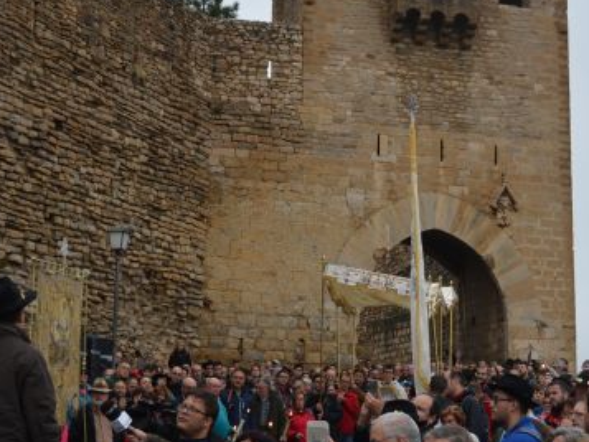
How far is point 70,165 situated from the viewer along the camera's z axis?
18813 millimetres

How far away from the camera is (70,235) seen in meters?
18.6

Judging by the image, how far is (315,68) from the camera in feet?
75.4

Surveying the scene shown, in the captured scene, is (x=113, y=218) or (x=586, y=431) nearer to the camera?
(x=586, y=431)

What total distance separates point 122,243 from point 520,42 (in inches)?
480

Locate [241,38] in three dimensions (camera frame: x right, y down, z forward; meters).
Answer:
(-0.97, -3.35, 22.81)

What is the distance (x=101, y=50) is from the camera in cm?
1991

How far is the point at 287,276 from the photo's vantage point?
2209cm

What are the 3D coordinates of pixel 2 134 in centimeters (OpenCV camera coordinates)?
(-408, -121, 1746)

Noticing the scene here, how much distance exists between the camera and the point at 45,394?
577cm

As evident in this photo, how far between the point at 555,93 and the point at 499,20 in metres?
1.80

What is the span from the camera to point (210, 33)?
2269 cm

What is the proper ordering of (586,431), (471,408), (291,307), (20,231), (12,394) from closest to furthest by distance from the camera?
(12,394)
(586,431)
(471,408)
(20,231)
(291,307)

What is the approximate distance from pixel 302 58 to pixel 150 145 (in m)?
3.77

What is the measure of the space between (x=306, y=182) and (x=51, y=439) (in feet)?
55.5

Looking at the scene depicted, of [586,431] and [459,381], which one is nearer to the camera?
[586,431]

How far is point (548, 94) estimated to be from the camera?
79.3ft

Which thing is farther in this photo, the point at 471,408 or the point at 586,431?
the point at 471,408

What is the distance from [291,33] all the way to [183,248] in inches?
185

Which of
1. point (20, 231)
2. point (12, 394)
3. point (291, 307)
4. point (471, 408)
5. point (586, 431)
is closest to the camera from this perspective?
point (12, 394)

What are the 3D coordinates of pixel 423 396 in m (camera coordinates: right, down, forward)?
(0.93, 1.26, 8.98)

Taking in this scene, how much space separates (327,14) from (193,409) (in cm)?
1763

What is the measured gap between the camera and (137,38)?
68.3 feet
